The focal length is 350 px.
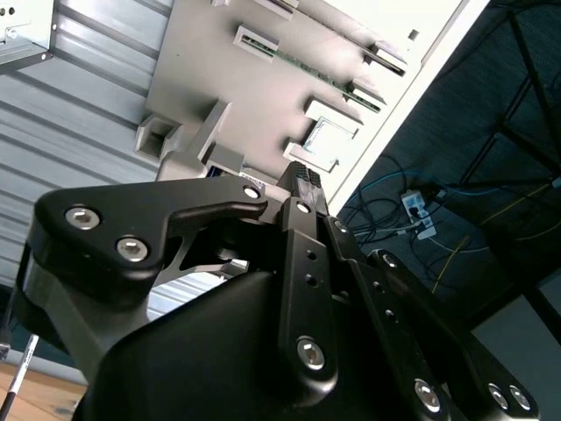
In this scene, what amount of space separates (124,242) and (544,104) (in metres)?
1.162

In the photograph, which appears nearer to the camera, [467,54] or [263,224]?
[263,224]

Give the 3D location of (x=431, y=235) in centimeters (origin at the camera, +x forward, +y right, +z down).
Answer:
(139.9, 61.7, 10.8)

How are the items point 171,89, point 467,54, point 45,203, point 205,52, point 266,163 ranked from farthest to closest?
point 467,54, point 266,163, point 171,89, point 205,52, point 45,203

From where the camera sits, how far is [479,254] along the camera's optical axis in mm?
1467

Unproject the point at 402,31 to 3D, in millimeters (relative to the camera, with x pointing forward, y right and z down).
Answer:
(304, 109, -157)

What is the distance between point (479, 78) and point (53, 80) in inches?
45.80

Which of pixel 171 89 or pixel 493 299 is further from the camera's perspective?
pixel 493 299

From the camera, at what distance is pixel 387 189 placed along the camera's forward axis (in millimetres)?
1317

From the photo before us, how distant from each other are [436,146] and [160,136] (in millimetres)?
1094

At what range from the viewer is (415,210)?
4.380ft

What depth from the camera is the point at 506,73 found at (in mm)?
1063

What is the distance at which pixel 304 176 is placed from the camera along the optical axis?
0.523 feet

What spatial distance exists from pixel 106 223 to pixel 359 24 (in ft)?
0.965

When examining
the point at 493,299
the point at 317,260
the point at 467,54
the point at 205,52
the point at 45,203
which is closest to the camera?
the point at 45,203

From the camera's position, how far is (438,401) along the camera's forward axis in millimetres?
66

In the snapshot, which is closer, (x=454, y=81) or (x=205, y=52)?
(x=205, y=52)

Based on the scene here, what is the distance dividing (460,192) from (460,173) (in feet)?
0.264

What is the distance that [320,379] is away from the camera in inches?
2.40

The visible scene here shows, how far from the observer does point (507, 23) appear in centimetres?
99.6

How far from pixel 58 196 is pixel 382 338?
77mm

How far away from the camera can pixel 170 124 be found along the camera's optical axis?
1.137ft

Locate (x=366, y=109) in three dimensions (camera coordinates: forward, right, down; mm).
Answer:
(334, 85, -96)
